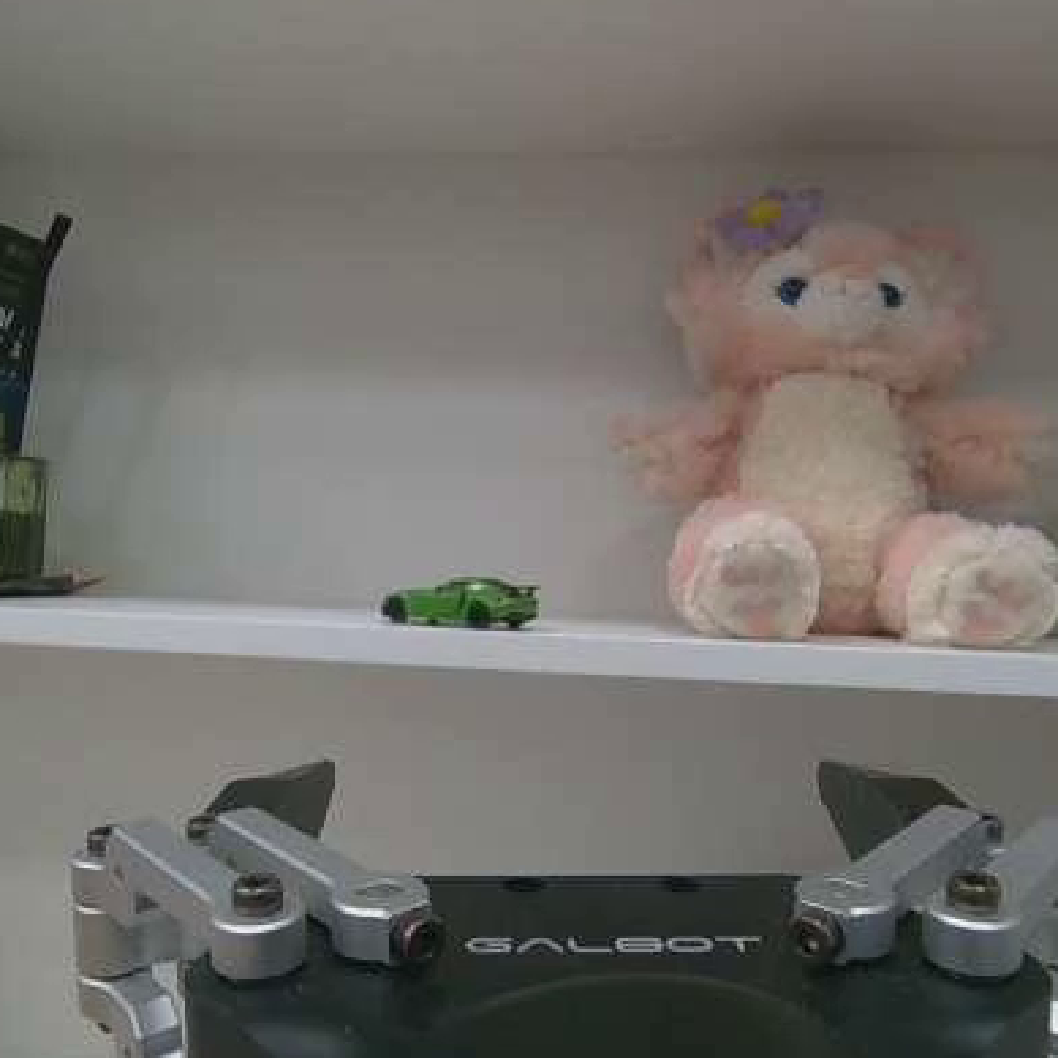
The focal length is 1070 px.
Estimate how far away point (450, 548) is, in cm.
75.0
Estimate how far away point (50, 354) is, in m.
0.796
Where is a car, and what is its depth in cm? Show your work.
Position in the image: (461, 599)
Endpoints: (382, 603), (537, 603)
Size in the image = 537 - 382 = 155 px
True size: about 8.0 cm
Depth = focal length * true size / size in the image = 1070 * 8.0 / 155 = 55.2 cm
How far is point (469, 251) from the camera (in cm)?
75.2
